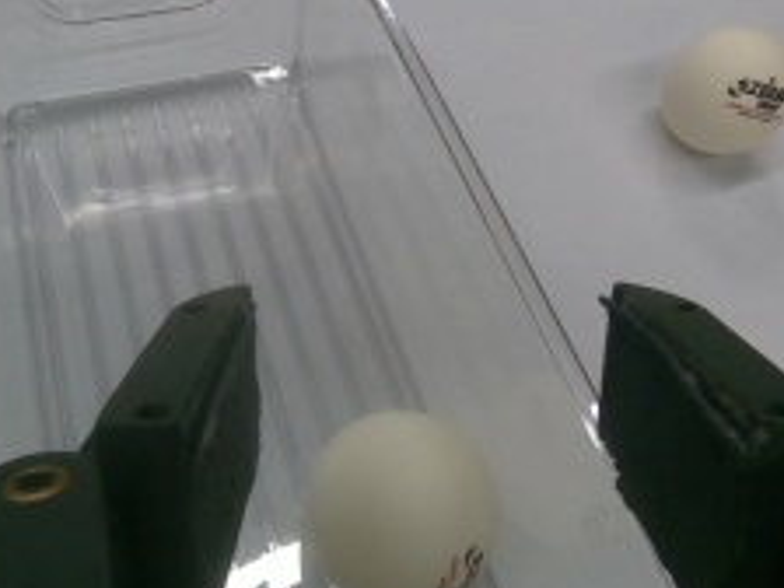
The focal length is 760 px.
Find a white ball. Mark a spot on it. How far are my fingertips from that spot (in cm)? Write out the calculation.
Where the fingertips would meet: pixel (422, 348), depth ≈ 11.4 cm
White ball: pixel (729, 89), depth ≈ 22.5 cm
Forward = object depth - fingertip depth = 22.5 - 11.4 = 11.1 cm
Right of the fingertips ≈ 10.1 cm
Down from the fingertips ≈ -7.0 cm
Total distance = sqrt(forward^2 + right^2 + down^2) = sqrt(11.1^2 + 10.1^2 + (-7.0)^2) = 16.6 cm
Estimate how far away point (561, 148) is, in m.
0.250
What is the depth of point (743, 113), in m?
0.226
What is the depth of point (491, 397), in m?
0.200
